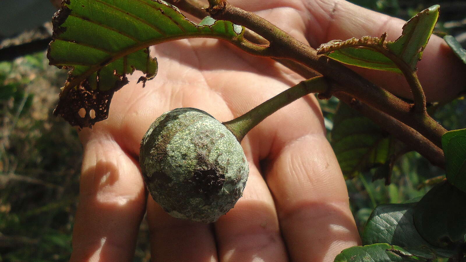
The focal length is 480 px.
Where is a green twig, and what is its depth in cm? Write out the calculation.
Position in the image: (274, 106)
Opposite edges: (229, 130), (324, 79)
Size in the image = √((324 - 229)² + (130 - 79)²) = 108 px
Actual size ≈ 3.3 cm
Distance = focal length × actual size / size in the image = 480 × 3.3 / 108 = 14.7 cm
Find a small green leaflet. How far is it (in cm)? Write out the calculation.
Position in the image: (379, 47)
Opposite edges: (317, 53), (433, 30)
Size in the image = √((433 - 317)² + (53 - 30)²) = 118 px
Actual size ≈ 3.5 cm
Distance = focal length × actual size / size in the image = 480 × 3.5 / 118 = 14.2 cm
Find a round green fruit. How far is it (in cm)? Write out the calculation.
Position in the image: (192, 165)
Opposite edges: (162, 115), (224, 213)
Size in the image = √((224 - 162)² + (213 - 115)²) = 116 px
Actual size ≈ 3.5 cm
Distance = focal length × actual size / size in the image = 480 × 3.5 / 116 = 14.5 cm
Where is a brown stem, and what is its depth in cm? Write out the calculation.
Position in the image: (399, 131)
Opposite edges: (337, 93), (444, 160)
Size in the image = √((444 - 337)² + (160 - 93)²) = 126 px
Actual size ≈ 4.5 cm
Distance = focal length × actual size / size in the image = 480 × 4.5 / 126 = 17.1 cm
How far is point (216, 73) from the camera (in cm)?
21.4
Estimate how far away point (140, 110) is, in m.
0.193
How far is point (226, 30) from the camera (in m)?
0.143
